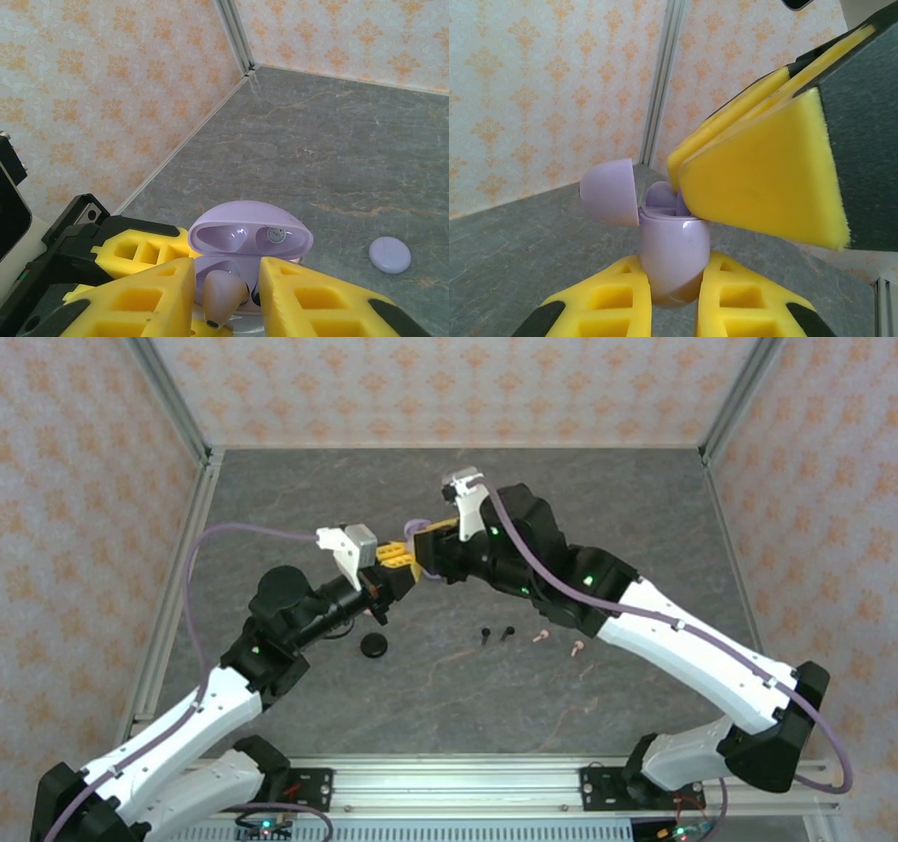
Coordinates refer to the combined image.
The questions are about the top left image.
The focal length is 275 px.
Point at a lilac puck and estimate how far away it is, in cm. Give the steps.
Pixel: (390, 254)
Opposite edges: (377, 267), (402, 242)
Size in pixels = sqrt((402 - 377)^2 + (267 - 242)^2) = 35 px
Real size: about 4.9 cm
Depth = focal length * real size / size in pixels = 275 * 4.9 / 35 = 38.5 cm
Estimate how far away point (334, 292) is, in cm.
6.8
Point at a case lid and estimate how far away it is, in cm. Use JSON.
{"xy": [250, 235], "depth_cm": 10.2}
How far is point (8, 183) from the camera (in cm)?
10.2
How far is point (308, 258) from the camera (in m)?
0.420
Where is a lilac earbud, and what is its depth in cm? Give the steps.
Pixel: (224, 295)
Opposite edges: (203, 313), (237, 275)
Size in pixels = sqrt((237 - 203)^2 + (313 - 275)^2) = 51 px
Real size: about 1.7 cm
Depth = focal length * real size / size in pixels = 275 * 1.7 / 51 = 9.2 cm
